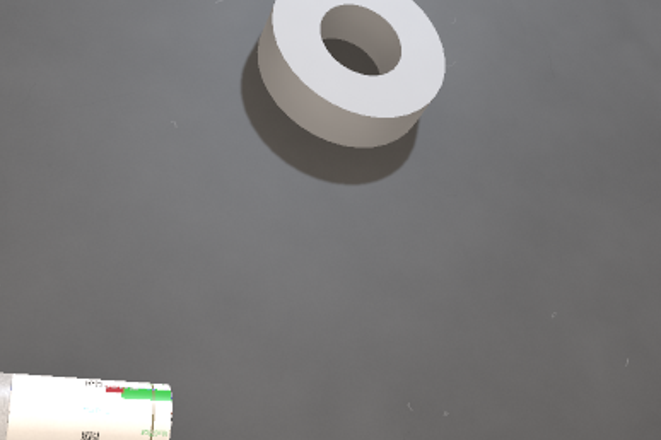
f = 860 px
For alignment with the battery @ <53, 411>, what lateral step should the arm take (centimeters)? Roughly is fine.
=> Roughly 8 cm left for the battery @ <53, 411>.
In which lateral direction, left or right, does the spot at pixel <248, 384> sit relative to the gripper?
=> It's left for the spot at pixel <248, 384>.
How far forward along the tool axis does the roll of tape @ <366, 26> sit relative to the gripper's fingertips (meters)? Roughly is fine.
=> Something like 0.25 m.
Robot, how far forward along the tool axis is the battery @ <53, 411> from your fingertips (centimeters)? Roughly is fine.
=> About 9 cm.
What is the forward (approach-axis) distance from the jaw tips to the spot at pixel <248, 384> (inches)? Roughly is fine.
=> Still 5 in.
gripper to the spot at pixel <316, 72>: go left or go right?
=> Left.
